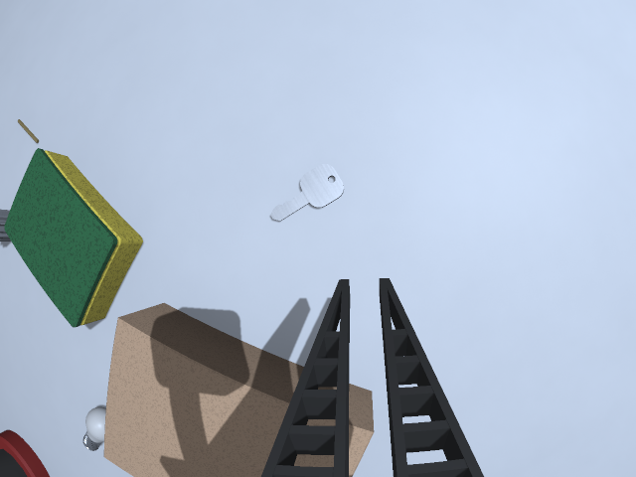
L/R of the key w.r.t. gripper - Left.
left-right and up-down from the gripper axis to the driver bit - 10.6 inches to the left and 2.5 inches up.
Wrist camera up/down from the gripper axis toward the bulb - Down.
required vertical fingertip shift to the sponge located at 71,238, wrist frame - 0.2 inches up.
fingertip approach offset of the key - 2.7 inches.
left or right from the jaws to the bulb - Left.
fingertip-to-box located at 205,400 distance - 3.6 inches.
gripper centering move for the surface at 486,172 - 2.7 inches to the right and 0.7 inches up.
